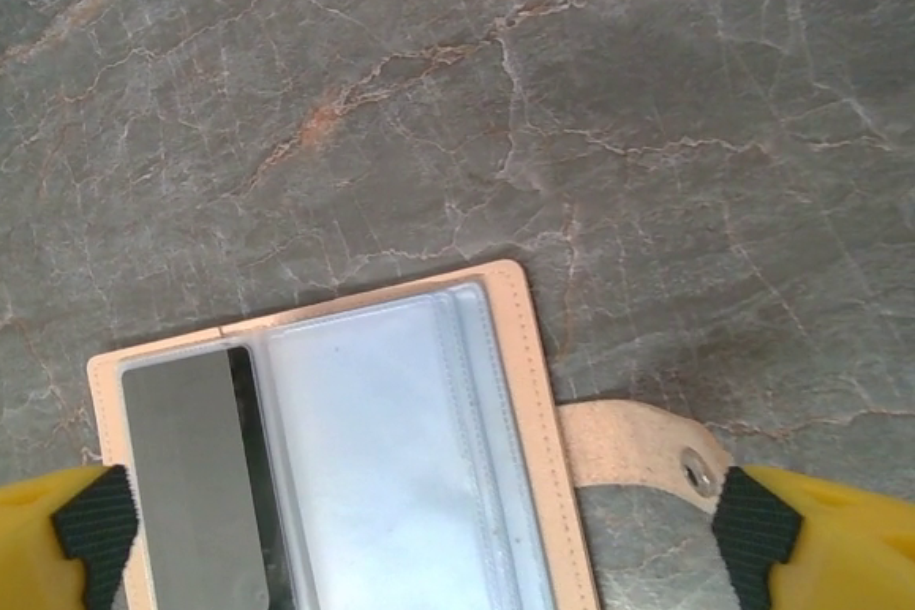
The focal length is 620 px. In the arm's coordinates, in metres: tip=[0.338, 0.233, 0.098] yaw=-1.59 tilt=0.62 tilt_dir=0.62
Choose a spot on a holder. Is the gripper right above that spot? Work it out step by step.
Holder: pixel (542, 410)
Where the gripper would land: (537, 403)
Gap right in the picture ≈ 0.001 m
Gap up in the picture ≈ -0.002 m
Picture right, in the arm's axes = (cos(yaw), sin(yaw)) = (cos(-1.59), sin(-1.59)) = (-0.019, -1.000)
Picture up, in the arm's axes = (-sin(yaw), cos(yaw)) = (1.000, -0.019)
Move = gap right × picture right + gap up × picture up = 0.001 × (-0.019, -1.000) + (-0.002) × (1.000, -0.019) = (-0.002, -0.001) m
Goal = tip + move = (0.338, 0.233) + (-0.002, -0.001) = (0.336, 0.232) m
Distance to move = √((-0.002)² + (-0.001)²) = 0.002 m
Lined up (within 0.02 m)? 0.002 < 0.02, so yes
